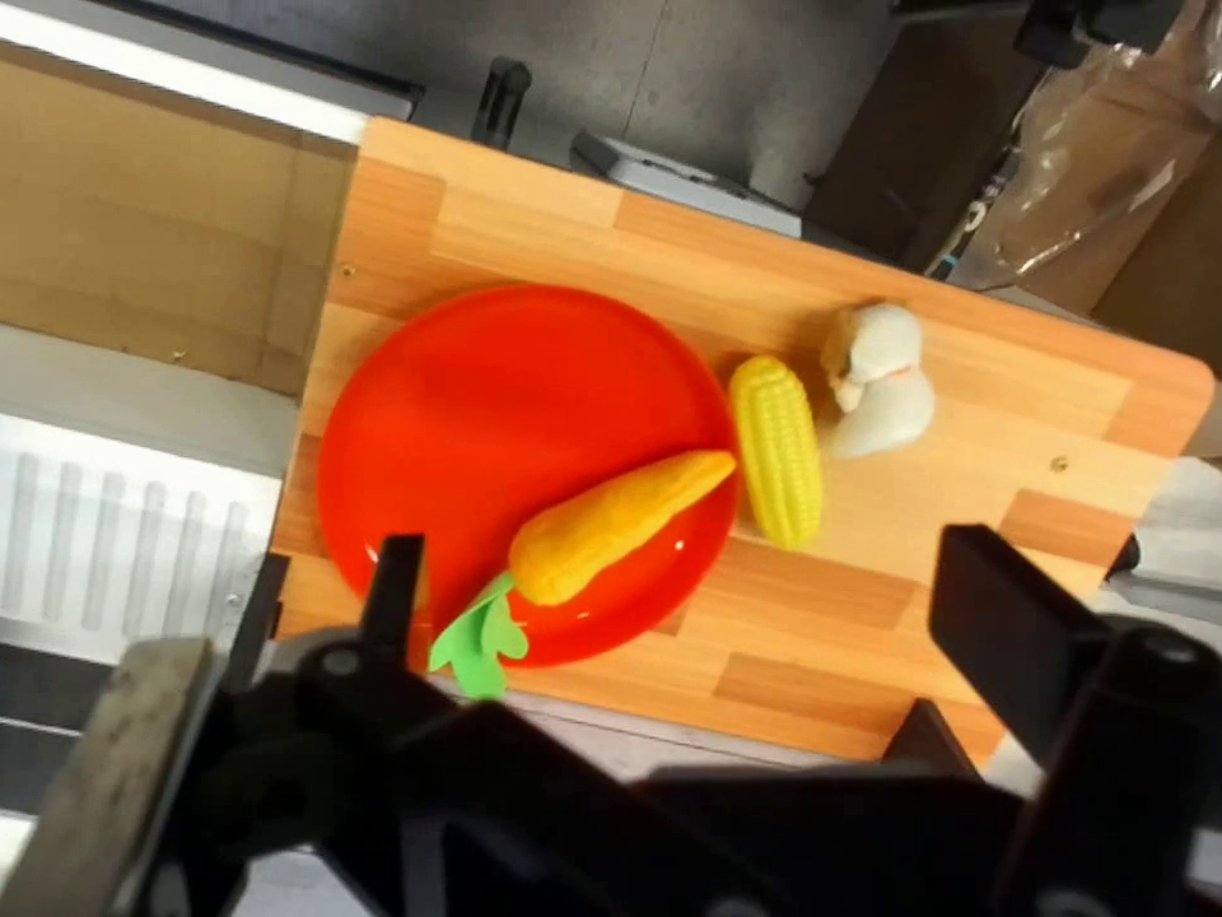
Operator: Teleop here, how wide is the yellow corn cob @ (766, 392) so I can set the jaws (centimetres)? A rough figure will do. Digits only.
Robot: 3
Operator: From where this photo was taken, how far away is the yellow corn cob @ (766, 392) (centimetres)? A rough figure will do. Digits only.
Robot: 40
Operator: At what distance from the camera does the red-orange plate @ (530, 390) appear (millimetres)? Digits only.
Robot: 419
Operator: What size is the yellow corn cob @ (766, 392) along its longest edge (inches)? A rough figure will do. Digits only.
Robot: 4
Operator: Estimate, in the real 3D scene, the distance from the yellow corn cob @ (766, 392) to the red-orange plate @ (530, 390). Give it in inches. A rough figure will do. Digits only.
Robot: 4
